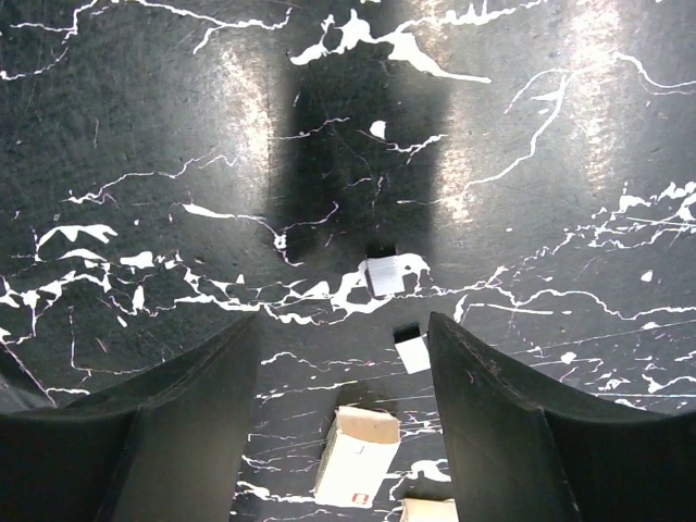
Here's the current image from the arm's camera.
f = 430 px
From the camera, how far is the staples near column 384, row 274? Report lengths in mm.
168 millimeters

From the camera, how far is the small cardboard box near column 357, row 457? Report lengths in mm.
206 millimeters

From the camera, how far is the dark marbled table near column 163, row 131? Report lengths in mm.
150 millimeters

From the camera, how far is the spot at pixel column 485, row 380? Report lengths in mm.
87 millimeters

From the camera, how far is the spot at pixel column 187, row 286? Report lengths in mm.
182 millimeters

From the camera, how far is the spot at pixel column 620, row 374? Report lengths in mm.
200 millimeters

